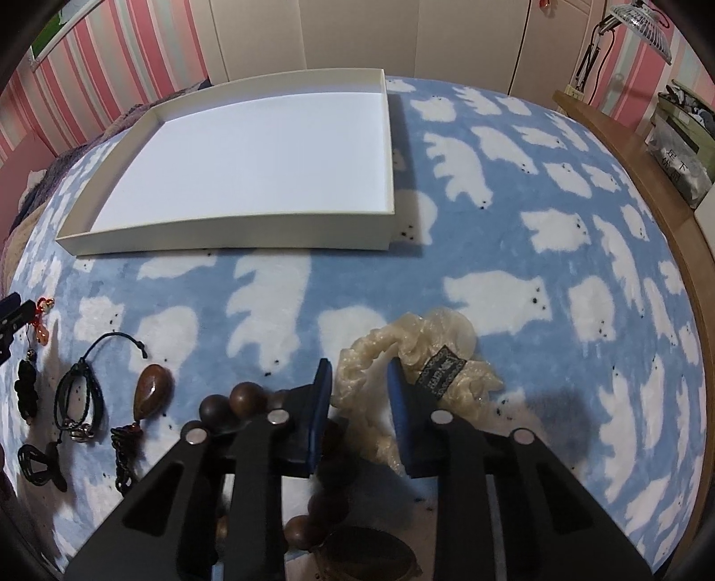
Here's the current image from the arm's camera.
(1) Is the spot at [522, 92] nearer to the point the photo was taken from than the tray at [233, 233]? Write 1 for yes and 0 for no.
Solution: 0
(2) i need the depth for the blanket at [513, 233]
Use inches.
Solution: 6.8 inches
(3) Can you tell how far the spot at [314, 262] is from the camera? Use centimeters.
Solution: 16.3 centimeters
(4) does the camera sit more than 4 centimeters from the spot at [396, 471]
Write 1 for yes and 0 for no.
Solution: 1
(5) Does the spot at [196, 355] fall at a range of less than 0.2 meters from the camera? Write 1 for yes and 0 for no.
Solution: 1
